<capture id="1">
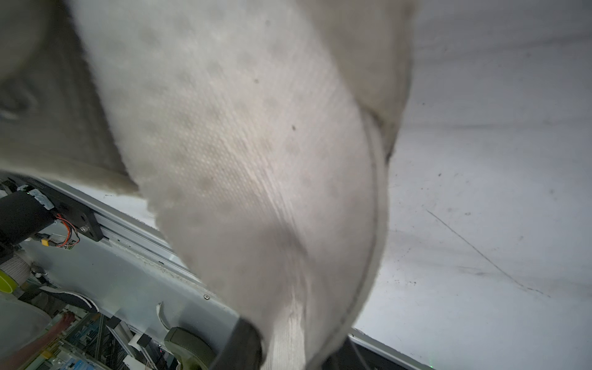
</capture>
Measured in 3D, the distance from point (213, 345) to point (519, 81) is 53.2 cm.
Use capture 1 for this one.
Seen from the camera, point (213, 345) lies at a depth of 41.4 cm.
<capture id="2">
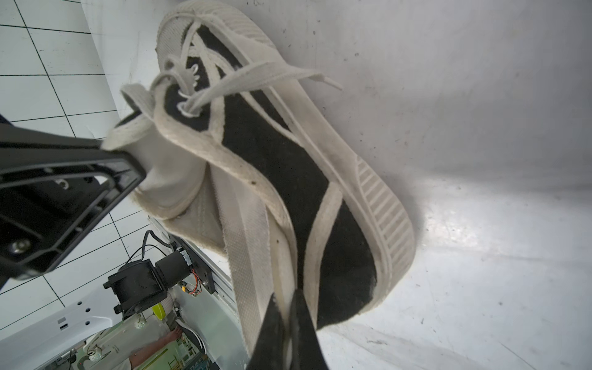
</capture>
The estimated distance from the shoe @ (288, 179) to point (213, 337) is 64.4 cm.
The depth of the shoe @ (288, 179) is 9.7 cm.
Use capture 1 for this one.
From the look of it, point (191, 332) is 41.8 cm from the camera.
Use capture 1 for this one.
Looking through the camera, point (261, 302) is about 7.7 cm away.
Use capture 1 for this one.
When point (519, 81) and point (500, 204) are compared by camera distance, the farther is point (500, 204).
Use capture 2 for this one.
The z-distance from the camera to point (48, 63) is 45.2 cm.
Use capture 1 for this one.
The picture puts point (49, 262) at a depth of 52.3 cm.
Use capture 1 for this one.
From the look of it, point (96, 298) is 54.2 cm from the camera.
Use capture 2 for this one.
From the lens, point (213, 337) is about 56.7 cm away.
